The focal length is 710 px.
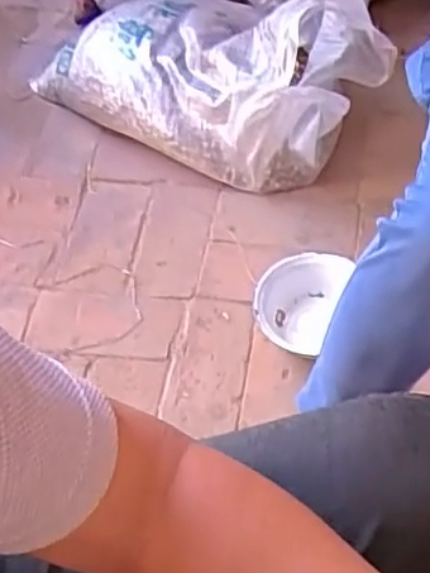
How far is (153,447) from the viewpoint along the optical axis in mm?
365

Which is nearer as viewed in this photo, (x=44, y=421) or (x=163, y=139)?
(x=44, y=421)

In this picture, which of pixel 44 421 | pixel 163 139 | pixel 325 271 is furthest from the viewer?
pixel 163 139

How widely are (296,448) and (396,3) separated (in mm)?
1301

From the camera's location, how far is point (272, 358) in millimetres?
1028

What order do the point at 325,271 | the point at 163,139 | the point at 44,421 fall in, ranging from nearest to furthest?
1. the point at 44,421
2. the point at 325,271
3. the point at 163,139

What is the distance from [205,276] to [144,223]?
0.147 metres

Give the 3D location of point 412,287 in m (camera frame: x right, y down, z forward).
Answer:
(0.171, 0.001, 0.601)

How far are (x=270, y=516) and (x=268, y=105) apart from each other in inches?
30.55

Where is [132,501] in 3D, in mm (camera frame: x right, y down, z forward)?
(-42, 110, 358)

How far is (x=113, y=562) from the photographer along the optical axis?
0.368m

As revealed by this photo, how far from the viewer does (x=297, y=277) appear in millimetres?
1073

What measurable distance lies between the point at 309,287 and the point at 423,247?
498 millimetres

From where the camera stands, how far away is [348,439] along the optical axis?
1.375ft

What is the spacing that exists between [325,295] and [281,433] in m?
0.639

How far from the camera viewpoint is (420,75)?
2.470 ft

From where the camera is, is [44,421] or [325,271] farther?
[325,271]

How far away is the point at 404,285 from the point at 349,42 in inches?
26.24

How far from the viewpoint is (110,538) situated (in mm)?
361

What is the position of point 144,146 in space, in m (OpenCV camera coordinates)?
(-0.110, -0.228, 1.267)

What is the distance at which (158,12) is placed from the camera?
1.242 metres

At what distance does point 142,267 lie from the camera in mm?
1144
